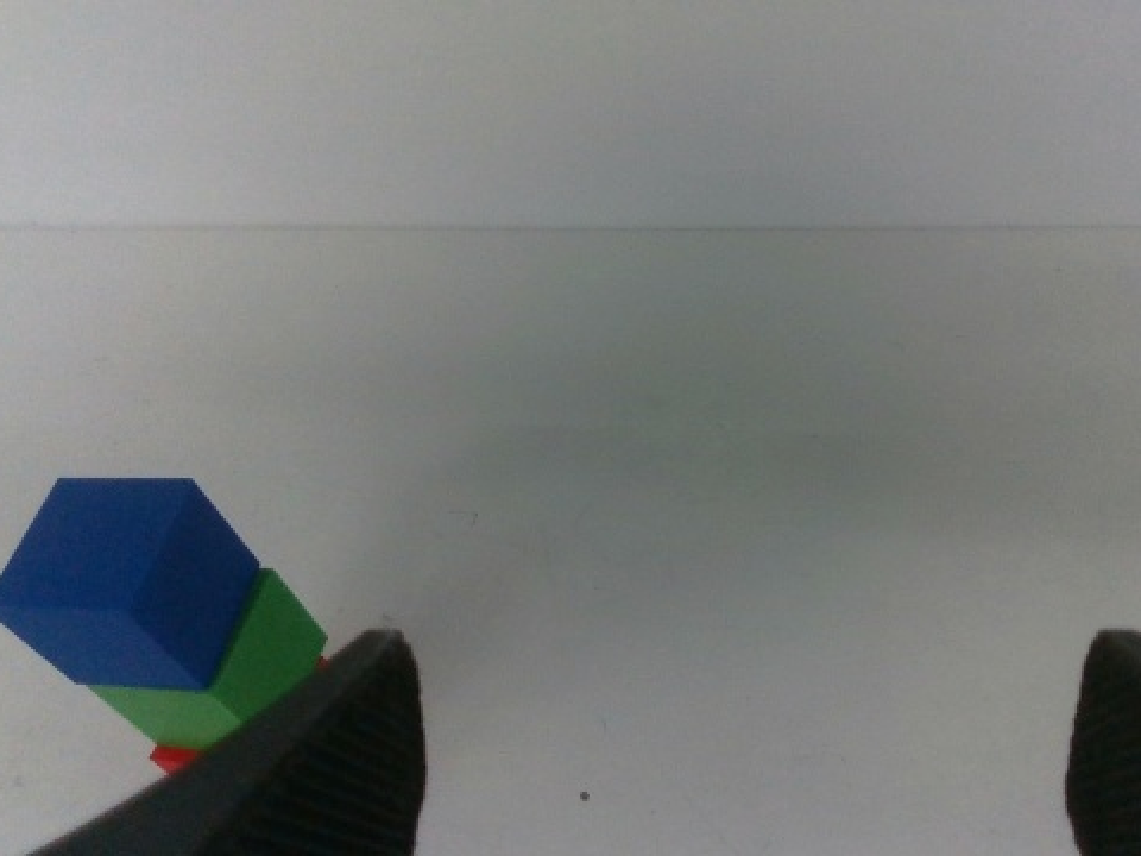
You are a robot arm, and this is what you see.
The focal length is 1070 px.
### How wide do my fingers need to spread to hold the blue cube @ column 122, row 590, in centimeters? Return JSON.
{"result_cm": 7.1}

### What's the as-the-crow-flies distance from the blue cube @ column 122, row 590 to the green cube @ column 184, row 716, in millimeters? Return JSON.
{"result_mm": 70}

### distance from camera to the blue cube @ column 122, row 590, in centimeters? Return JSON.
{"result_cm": 32.6}

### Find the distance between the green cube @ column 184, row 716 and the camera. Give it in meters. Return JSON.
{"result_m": 0.375}

